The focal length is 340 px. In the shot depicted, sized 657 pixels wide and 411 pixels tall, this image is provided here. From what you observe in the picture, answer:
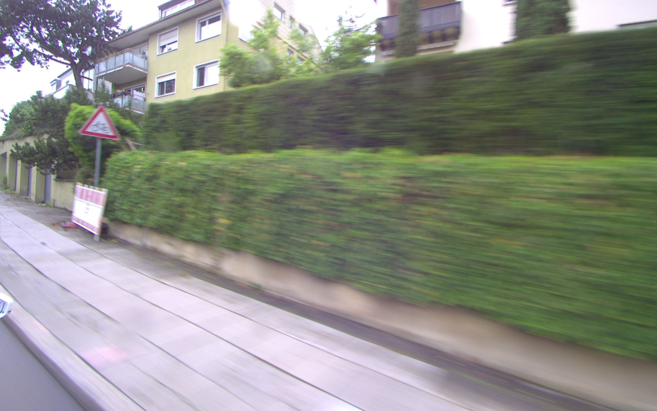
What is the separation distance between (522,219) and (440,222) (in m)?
0.74

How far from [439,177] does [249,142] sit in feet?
13.1

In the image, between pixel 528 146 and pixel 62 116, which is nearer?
pixel 528 146

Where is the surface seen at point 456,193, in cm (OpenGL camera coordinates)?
(130, 21, -348)

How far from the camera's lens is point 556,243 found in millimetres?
2941

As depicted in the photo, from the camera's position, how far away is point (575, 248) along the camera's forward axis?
2904 millimetres

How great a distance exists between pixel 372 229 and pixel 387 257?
0.36m

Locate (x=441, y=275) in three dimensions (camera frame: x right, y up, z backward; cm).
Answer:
(114, -60, -345)

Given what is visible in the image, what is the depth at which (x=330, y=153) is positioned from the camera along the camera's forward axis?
4.67m

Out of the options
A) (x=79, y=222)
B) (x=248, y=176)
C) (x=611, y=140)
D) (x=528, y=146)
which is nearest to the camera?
(x=611, y=140)

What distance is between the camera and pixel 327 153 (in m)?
4.54

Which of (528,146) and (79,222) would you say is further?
(79,222)

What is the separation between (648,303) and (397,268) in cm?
209

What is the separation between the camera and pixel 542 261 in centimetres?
298

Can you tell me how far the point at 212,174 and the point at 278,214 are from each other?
1.65m

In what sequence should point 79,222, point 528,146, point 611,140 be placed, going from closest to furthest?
point 611,140, point 528,146, point 79,222

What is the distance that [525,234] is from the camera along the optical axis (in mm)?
3084

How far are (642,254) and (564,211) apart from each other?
610 mm

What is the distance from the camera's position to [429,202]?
360cm

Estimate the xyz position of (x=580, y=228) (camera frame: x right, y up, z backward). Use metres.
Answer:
(2.13, -0.12, -2.87)

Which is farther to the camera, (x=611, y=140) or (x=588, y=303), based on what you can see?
(x=611, y=140)

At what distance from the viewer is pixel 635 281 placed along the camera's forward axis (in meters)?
2.66

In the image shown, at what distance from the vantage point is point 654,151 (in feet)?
10.6
